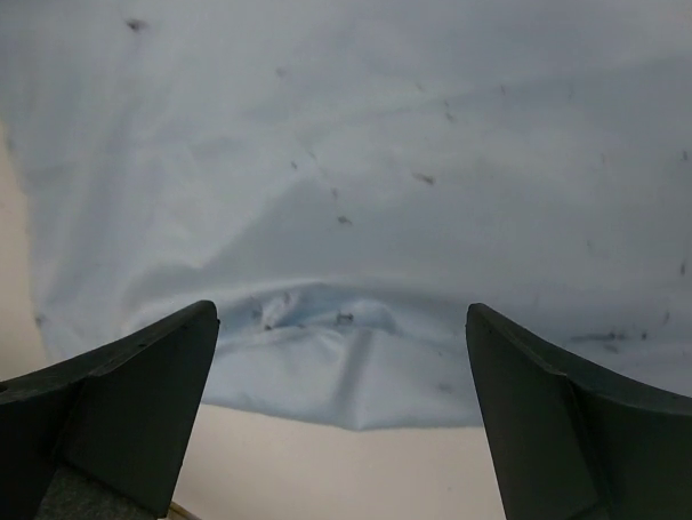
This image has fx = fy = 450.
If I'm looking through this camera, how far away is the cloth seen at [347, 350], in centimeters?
Close to 27 centimeters.
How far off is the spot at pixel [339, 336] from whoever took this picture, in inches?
Around 11 inches.
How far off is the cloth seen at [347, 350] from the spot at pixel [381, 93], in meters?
The distance is about 0.15 meters.
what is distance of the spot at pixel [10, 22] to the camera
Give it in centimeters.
The depth is 31 centimeters.
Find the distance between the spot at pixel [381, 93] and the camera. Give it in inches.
9 inches from the camera.
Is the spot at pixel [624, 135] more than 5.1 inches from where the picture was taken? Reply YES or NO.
YES
